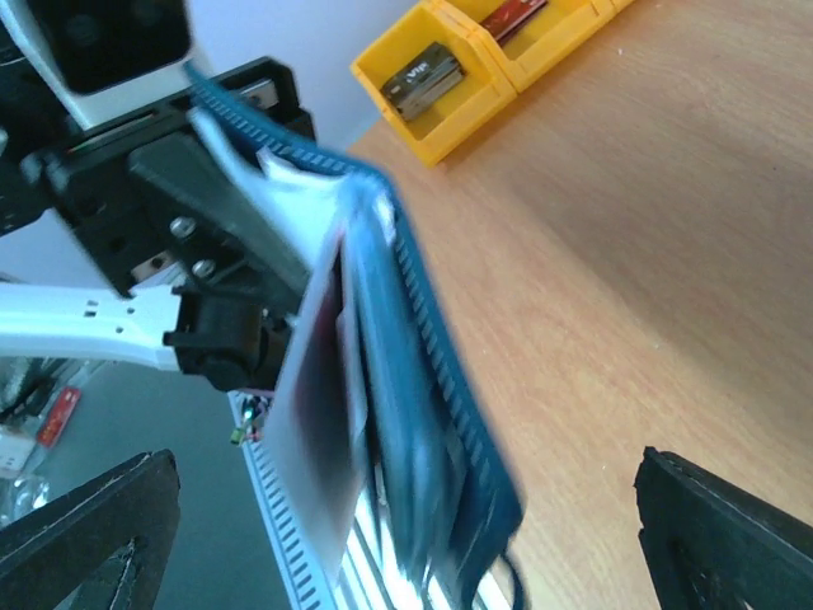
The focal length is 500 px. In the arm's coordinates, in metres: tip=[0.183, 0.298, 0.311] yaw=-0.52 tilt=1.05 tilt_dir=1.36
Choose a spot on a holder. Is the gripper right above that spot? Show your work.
Holder: at (426, 383)
Spot straight below the gripper: (626, 556)
Offset right in the image ≈ 0.011 m, after correcting for the viewing angle (in raw pixels, the point is left of the landing spot)
Offset up in the image ≈ 0.013 m
Image right, in the arm's axes = (cos(yaw), sin(yaw)) = (cos(-0.52), sin(-0.52)) = (0.868, -0.497)
Image up, in the arm's axes = (-sin(yaw), cos(yaw)) = (0.497, 0.868)
Move = offset right × image right + offset up × image up = 0.011 × (0.868, -0.497) + 0.013 × (0.497, 0.868) = (0.016, 0.006) m
Goal = tip + move = (0.183, 0.298) + (0.016, 0.006) = (0.199, 0.304) m
Distance to move = √(0.016² + 0.006²) = 0.017 m
Lined up (within 0.02 m)? 0.017 < 0.02, so yes
